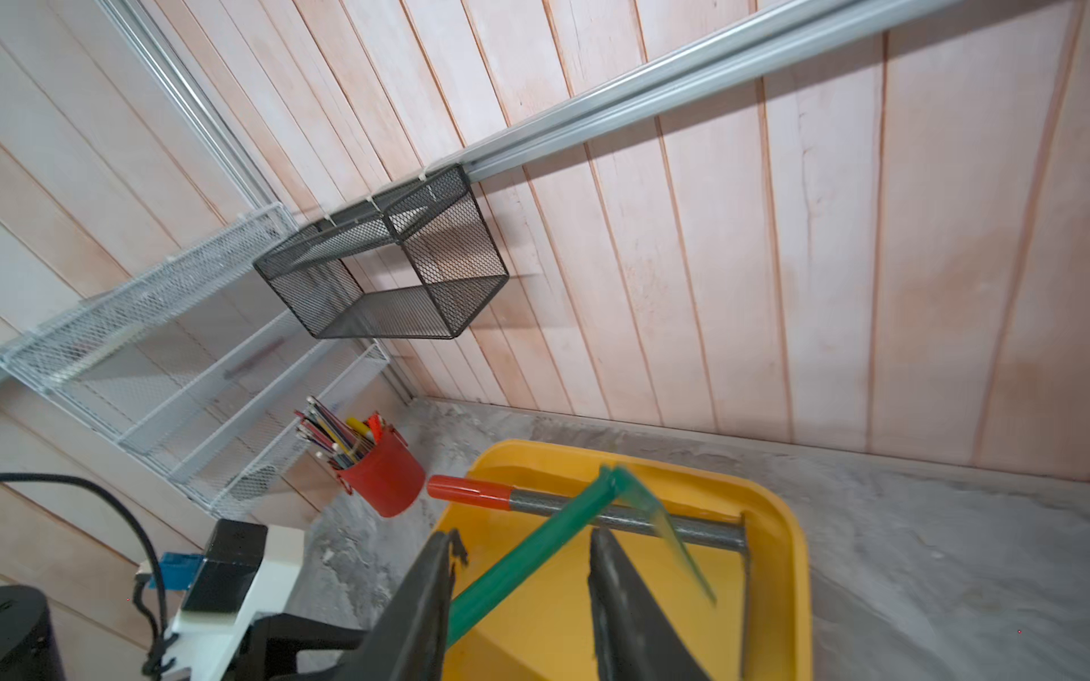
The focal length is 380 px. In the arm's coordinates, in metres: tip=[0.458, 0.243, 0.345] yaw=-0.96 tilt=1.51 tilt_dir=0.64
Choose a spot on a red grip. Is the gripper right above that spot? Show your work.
Red grip: pixel (490, 495)
Where the gripper would land: below the picture
Offset right in the picture ≈ -0.148 m
Offset up in the picture ≈ 0.230 m
Picture right, in the arm's axes = (cos(yaw), sin(yaw)) = (cos(-0.96), sin(-0.96)) = (0.574, -0.819)
Picture up, in the arm's axes = (-sin(yaw), cos(yaw)) = (0.819, 0.574)
Move = offset right * picture right + offset up * picture up = -0.148 * (0.574, -0.819) + 0.230 * (0.819, 0.574) = (0.103, 0.253) m
New position = tip + move = (0.458, 0.243) + (0.103, 0.253) = (0.561, 0.496) m
Distance to move = sqrt(0.103^2 + 0.253^2) = 0.273 m
Lined up (within 0.02 m)? 0.273 >= 0.02, so no
